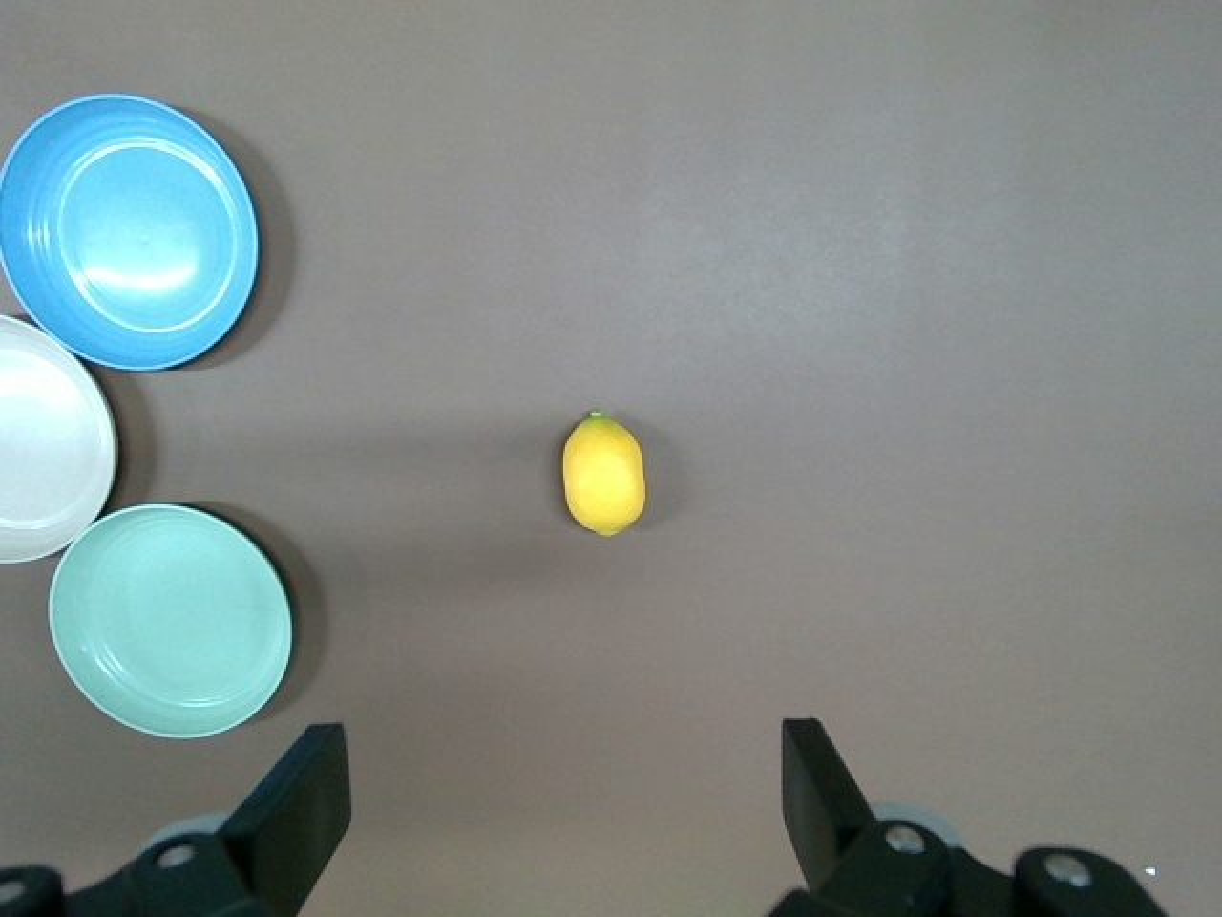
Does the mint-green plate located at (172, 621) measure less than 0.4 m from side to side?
Yes.
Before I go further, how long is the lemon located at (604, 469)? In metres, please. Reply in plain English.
At its longest, the lemon located at (604, 469) measures roughly 0.087 m.
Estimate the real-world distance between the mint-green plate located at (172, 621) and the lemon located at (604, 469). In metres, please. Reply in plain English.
Taking depth into account, the mint-green plate located at (172, 621) and the lemon located at (604, 469) are 0.388 m apart.
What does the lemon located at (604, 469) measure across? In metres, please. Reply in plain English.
To fit around the lemon located at (604, 469), the fingers should spread 0.057 m.
